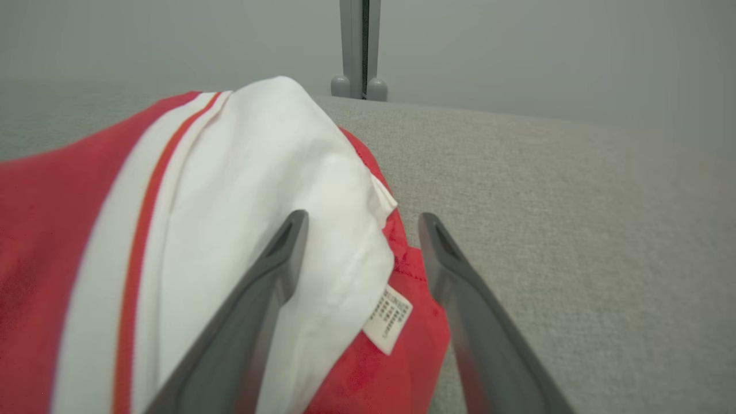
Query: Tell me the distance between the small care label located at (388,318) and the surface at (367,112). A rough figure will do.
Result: 19 centimetres
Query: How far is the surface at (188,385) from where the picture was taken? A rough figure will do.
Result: 5 centimetres
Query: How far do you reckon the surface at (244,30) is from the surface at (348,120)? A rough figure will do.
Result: 39 centimetres
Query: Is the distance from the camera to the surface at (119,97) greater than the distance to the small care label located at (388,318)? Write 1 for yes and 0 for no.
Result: 1
